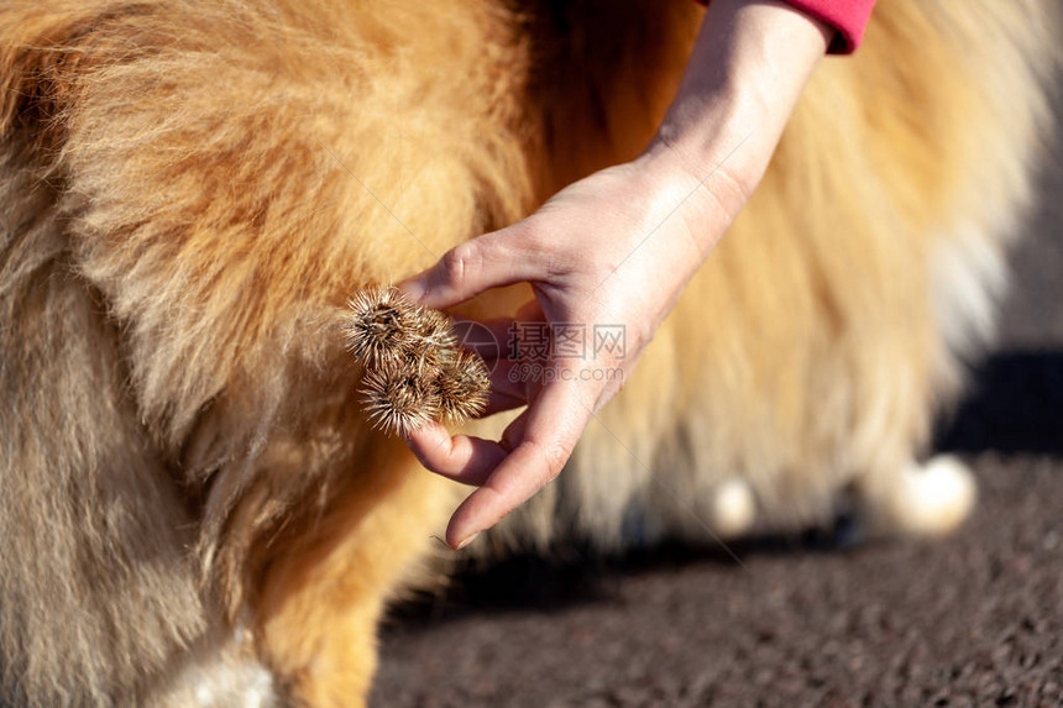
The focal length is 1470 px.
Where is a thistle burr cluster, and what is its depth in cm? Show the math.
Pixel: (412, 363)
Edge pixels: (354, 295), (461, 423)
Span in pixels = sqrt((461 - 354)**2 + (423 - 295)**2) = 167 px
Real span ~ 6.3 cm
Depth = focal length * real span / span in pixels = 1470 * 6.3 / 167 = 55.5 cm
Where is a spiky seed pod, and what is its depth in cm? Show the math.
Pixel: (399, 398)
Edge pixels: (361, 392), (438, 403)
Span in pixels = sqrt((438 - 361)**2 + (403 - 392)**2) = 78 px
Real span ~ 2.9 cm
Depth = focal length * real span / span in pixels = 1470 * 2.9 / 78 = 54.7 cm
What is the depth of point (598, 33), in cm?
69.6
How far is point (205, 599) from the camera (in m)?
0.64
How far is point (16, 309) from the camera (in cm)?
61.6
